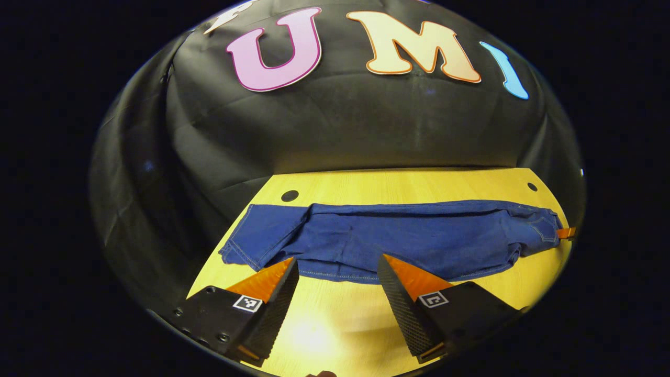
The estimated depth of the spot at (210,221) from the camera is 0.608 m.
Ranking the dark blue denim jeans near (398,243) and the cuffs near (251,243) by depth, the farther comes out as the cuffs.
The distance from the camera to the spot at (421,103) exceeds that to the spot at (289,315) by 0.104 m.
